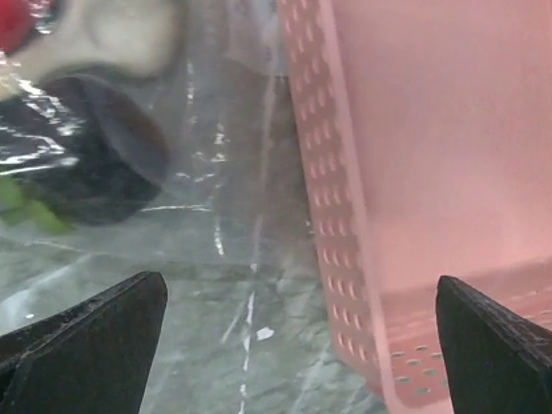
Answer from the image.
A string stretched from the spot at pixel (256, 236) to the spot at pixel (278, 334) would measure 55 mm.
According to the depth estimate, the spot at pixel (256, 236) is 282 mm from the camera.
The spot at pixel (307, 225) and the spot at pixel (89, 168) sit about 121 mm from each other.
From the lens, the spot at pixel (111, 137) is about 217 mm away.
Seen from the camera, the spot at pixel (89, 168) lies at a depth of 214 mm.
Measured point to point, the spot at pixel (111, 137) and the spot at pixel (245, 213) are 87 mm apart.
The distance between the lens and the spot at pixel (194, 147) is 276 mm.
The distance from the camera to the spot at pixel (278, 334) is 281 mm.
